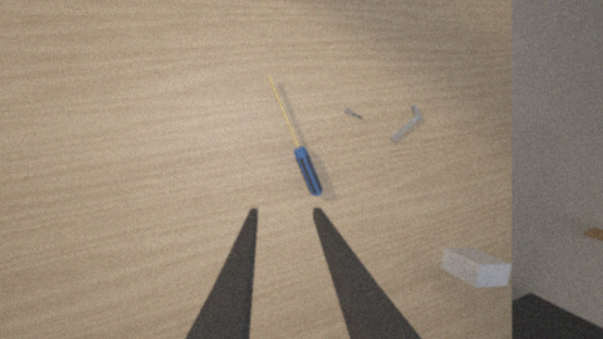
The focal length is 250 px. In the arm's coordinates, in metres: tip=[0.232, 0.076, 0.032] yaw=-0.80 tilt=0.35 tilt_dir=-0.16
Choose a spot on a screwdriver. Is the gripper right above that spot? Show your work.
Screwdriver: at (301, 155)
Spot straight below the gripper: (245, 174)
Offset right in the image ≈ 0.059 m
Offset up in the image ≈ 0.019 m
Image right, in the arm's axes = (cos(yaw), sin(yaw)) = (cos(-0.80), sin(-0.80)) = (0.697, -0.717)
Image up, in the arm's axes = (-sin(yaw), cos(yaw)) = (0.717, 0.697)
Move = offset right × image right + offset up × image up = 0.059 × (0.697, -0.717) + 0.019 × (0.717, 0.697) = (0.055, -0.029) m
New position = tip + move = (0.232, 0.076) + (0.055, -0.029) = (0.287, 0.047) m
Length of the move = √(0.055² + (-0.029)²) = 0.062 m
Lined up (within 0.02 m)? 0.062 ≥ 0.02, so no
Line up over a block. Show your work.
Block: at (476, 266)
Spot straight below the gripper: (245, 174)
Offset right in the image ≈ 0.290 m
Offset up in the image ≈ -0.129 m
Image right, in the arm's axes = (cos(yaw), sin(yaw)) = (cos(-0.80), sin(-0.80)) = (0.697, -0.717)
Image up, in the arm's axes = (-sin(yaw), cos(yaw)) = (0.717, 0.697)
Move = offset right × image right + offset up × image up = 0.290 × (0.697, -0.717) + (-0.129) × (0.717, 0.697) = (0.110, -0.298) m
New position = tip + move = (0.232, 0.076) + (0.110, -0.298) = (0.342, -0.222) m
Length of the move = √(0.110² + (-0.298)²) = 0.318 m
Already lined up (within 0.02 m)? 0.318 ≥ 0.02, so no
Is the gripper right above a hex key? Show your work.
Hex key: at (409, 124)
Spot straight below the gripper: (245, 174)
Offset right in the image ≈ 0.210 m
Offset up in the image ≈ 0.053 m
Image right, in the arm's axes = (cos(yaw), sin(yaw)) = (cos(-0.80), sin(-0.80)) = (0.697, -0.717)
Image up, in the arm's axes = (-sin(yaw), cos(yaw)) = (0.717, 0.697)
Move = offset right × image right + offset up × image up = 0.210 × (0.697, -0.717) + 0.053 × (0.717, 0.697) = (0.184, -0.114) m
New position = tip + move = (0.232, 0.076) + (0.184, -0.114) = (0.416, -0.038) m
Length of the move = √(0.184² + (-0.114)²) = 0.216 m
Lined up (within 0.02 m)? 0.216 ≥ 0.02, so no
